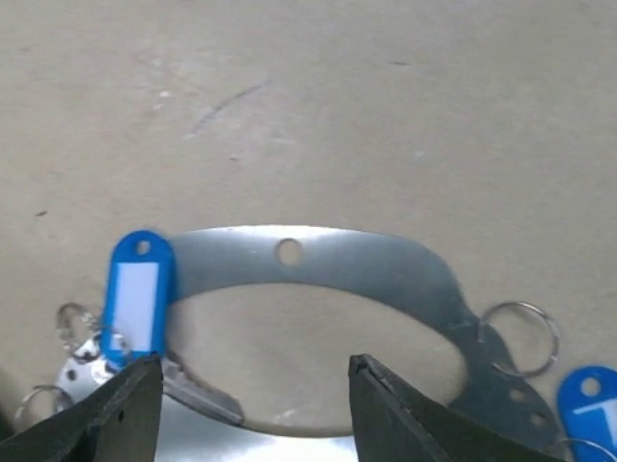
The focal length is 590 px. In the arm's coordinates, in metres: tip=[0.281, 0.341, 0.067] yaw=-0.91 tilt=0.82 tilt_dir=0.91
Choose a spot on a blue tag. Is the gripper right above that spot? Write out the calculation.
Blue tag: at (598, 405)
Where the gripper would land: (297, 323)
Offset right in the image ≈ 0.093 m
Offset up in the image ≈ -0.023 m
Image right, in the arm's axes = (cos(yaw), sin(yaw)) = (cos(-0.91), sin(-0.91)) = (0.614, -0.790)
Image up, in the arm's axes = (-sin(yaw), cos(yaw)) = (0.790, 0.614)
Move = offset right × image right + offset up × image up = 0.093 × (0.614, -0.790) + (-0.023) × (0.790, 0.614) = (0.039, -0.088) m
Target = tip + move = (0.281, 0.341) + (0.039, -0.088) = (0.320, 0.253) m
Length of the move = √(0.039² + (-0.088)²) = 0.096 m
Lined up (within 0.02 m)? 0.096 ≥ 0.02, so no
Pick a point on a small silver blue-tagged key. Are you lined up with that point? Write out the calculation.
Small silver blue-tagged key: at (139, 290)
Where the gripper would land: (297, 323)
Offset right in the image ≈ -0.054 m
Offset up in the image ≈ 0.010 m
Image right, in the arm's axes = (cos(yaw), sin(yaw)) = (cos(-0.91), sin(-0.91)) = (0.614, -0.790)
Image up, in the arm's axes = (-sin(yaw), cos(yaw)) = (0.790, 0.614)
Move = offset right × image right + offset up × image up = -0.054 × (0.614, -0.790) + 0.010 × (0.790, 0.614) = (-0.025, 0.049) m
Target = tip + move = (0.281, 0.341) + (-0.025, 0.049) = (0.256, 0.390) m
Length of the move = √((-0.025)² + 0.049²) = 0.055 m
Lined up (within 0.02 m)? 0.055 ≥ 0.02, so no
